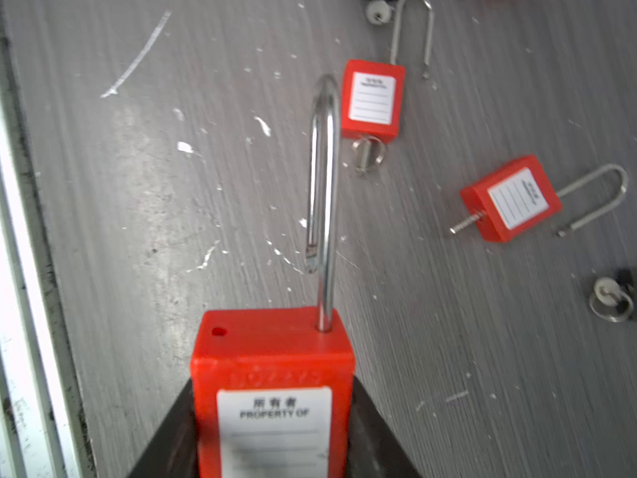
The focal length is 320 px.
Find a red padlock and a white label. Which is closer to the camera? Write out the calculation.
Red padlock: pixel (373, 82), depth ≈ 21.4 cm
White label: pixel (275, 424), depth ≈ 7.7 cm
Comparison: 7.7 < 21.4
Closer: white label
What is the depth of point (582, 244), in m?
0.225
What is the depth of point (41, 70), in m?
0.247
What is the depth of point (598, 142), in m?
0.227
